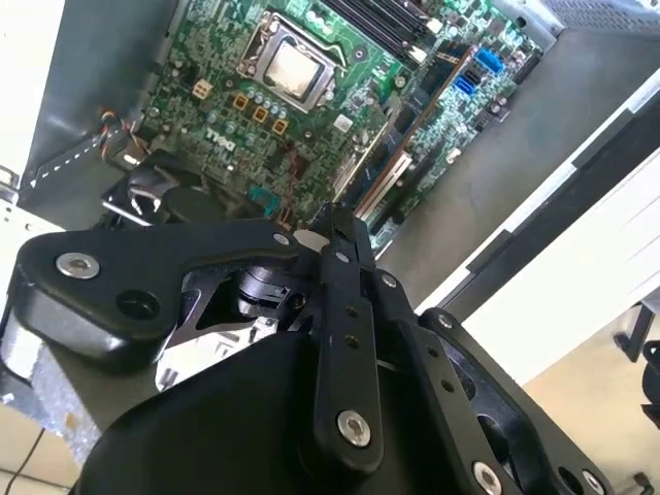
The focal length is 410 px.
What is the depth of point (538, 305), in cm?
46.0
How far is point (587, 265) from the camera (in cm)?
43.1
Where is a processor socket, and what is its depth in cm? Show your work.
Position in the image: (285, 59)
Opposite edges: (250, 41), (334, 86)
Span in the image = √((334 − 250)² + (86 − 41)²) = 95 px
Actual span ≈ 7.3 cm
Depth = focal length × actual span / span in the image = 410 × 7.3 / 95 = 31.5 cm
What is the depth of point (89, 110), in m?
0.26
